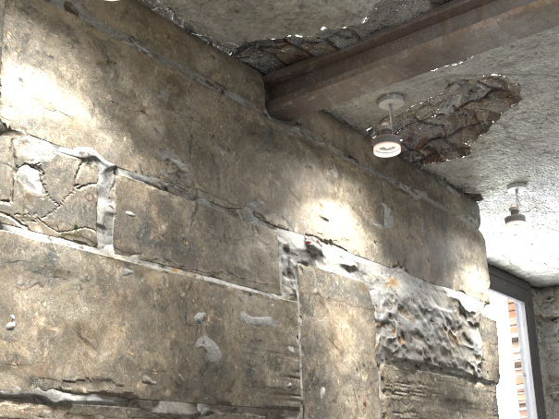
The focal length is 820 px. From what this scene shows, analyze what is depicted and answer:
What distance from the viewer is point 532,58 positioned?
6.89 feet

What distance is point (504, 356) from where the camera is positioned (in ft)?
13.1

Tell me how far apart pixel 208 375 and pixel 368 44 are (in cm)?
88

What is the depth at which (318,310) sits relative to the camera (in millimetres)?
2095

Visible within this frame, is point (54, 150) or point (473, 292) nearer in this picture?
point (54, 150)

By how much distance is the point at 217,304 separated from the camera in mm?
1777

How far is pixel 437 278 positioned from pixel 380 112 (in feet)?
2.11

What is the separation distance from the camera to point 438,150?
8.81 ft

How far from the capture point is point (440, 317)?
2594 millimetres

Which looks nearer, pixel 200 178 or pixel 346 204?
pixel 200 178

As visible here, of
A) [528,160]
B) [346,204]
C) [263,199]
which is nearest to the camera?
[263,199]

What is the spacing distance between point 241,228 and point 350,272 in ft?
1.53

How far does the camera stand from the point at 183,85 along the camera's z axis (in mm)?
1871

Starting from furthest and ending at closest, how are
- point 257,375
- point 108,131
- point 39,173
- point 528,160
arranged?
point 528,160, point 257,375, point 108,131, point 39,173

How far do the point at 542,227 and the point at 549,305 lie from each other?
1.17 metres

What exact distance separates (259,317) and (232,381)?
182mm

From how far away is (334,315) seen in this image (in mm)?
2143

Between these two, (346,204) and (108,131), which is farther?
(346,204)

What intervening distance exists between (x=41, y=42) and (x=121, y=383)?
0.65 m

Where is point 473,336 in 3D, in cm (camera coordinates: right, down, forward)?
(67, 44, 278)

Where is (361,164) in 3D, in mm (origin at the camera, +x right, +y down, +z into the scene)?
(246, -133, 2453)

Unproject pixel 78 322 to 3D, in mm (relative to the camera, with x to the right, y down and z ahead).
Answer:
(-358, 202, 1473)

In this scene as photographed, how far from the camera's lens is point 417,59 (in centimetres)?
191
